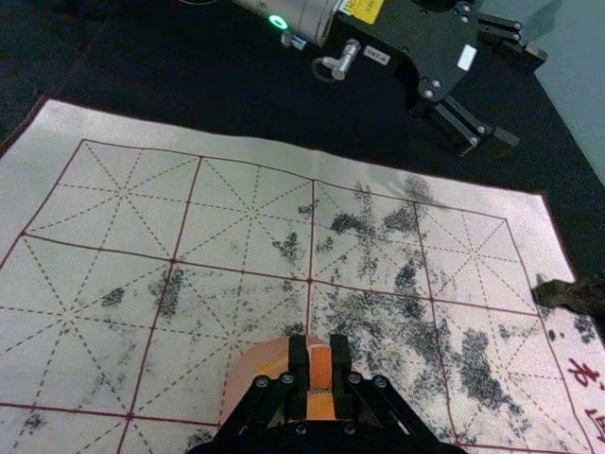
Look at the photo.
> which one closer to camera, the small orange-ended block near <320, 365> or the surface at <466, 287>?
A: the surface at <466, 287>
B: the small orange-ended block near <320, 365>
B: the small orange-ended block near <320, 365>
> How far off is the surface at <64, 131> from whoever took this picture?
A: 12.2 inches
B: 5.9 inches
A: 12.2 inches
> What's nearer the camera in this picture, the surface at <383, 347> or the surface at <122, 115>?
A: the surface at <122, 115>
B: the surface at <383, 347>
B: the surface at <383, 347>
> What's the camera's distance to the surface at <98, 277>?
A: 5.3 inches
B: 2.9 inches
C: 9.6 inches
C: 9.6 inches
> Let me know whether the surface at <146, 95> is farther from the camera than 6 inches.
A: Yes
B: No
A: Yes
